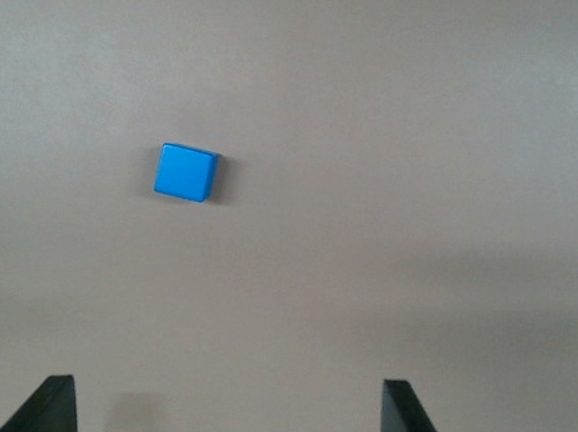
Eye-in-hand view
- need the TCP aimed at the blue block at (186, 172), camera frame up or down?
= up
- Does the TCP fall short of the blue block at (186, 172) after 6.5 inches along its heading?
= yes
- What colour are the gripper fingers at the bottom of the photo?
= The gripper fingers are black.
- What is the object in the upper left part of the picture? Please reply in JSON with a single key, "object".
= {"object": "blue block"}
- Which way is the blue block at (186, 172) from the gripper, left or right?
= left
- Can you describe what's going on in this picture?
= A small blue block sits alone on a plain, greyish-beige surface, casting soft shadows beside it. Two dark gripper fingers poke into view along the bottom edge. The rest of the surface is empty apart from some faint shadows.
